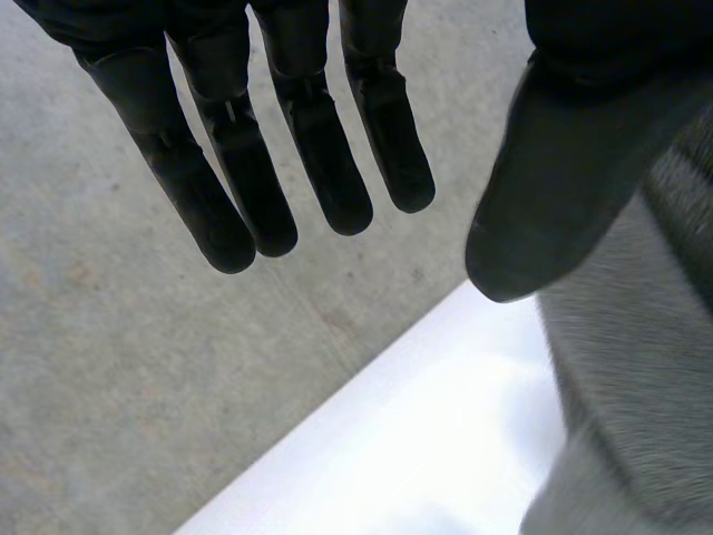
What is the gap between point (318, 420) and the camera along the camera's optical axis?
71.3 cm

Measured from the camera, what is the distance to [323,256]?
78.4 cm

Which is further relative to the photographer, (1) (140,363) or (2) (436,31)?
(2) (436,31)

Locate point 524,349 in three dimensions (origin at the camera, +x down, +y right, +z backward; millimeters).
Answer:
(100, 212, -556)

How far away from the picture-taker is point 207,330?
71.0cm

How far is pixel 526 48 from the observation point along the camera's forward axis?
0.975 meters

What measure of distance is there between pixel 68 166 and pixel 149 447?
17.57 inches

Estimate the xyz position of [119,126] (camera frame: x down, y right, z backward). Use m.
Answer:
(-0.227, -0.373, -0.681)

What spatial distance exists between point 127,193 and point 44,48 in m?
0.242

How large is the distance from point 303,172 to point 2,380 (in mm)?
549

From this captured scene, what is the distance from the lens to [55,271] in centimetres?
64.1

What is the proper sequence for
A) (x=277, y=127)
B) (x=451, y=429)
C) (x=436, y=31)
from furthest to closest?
1. (x=436, y=31)
2. (x=277, y=127)
3. (x=451, y=429)

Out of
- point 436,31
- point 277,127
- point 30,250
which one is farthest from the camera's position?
point 436,31

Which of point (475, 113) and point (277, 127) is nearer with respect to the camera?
point (277, 127)

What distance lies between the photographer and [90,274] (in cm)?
65.7

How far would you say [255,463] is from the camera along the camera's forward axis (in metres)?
0.718

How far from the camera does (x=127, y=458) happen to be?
660mm

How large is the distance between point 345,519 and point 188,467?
0.348 meters

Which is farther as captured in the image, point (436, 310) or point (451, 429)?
point (436, 310)

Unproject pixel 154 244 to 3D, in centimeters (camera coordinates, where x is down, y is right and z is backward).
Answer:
(-4.2, -32.2, -68.9)

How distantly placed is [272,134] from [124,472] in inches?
23.28

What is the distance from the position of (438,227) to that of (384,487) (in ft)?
1.733

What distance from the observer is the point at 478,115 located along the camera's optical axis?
36.10 inches
